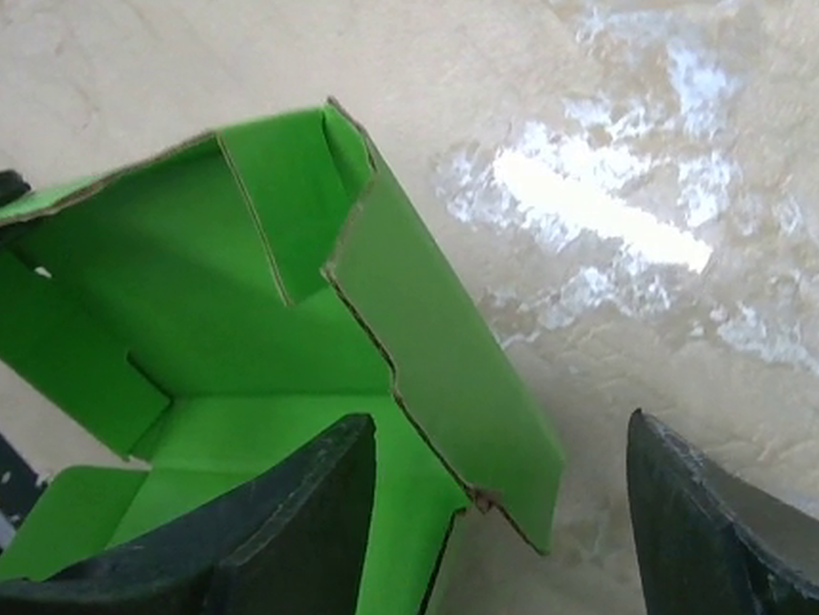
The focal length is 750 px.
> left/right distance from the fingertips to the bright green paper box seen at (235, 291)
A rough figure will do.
Left: 6 centimeters
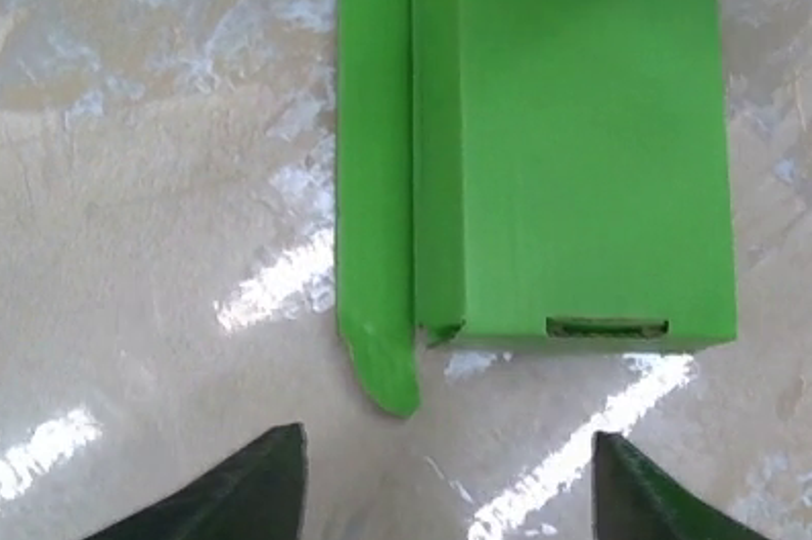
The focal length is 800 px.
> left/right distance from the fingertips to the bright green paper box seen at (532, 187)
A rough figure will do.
Right: 2 centimeters
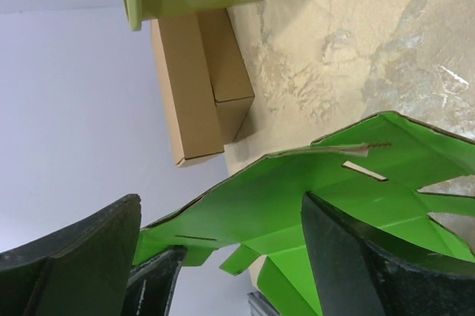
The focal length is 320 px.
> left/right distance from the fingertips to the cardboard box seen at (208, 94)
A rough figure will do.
Left: 2 centimeters
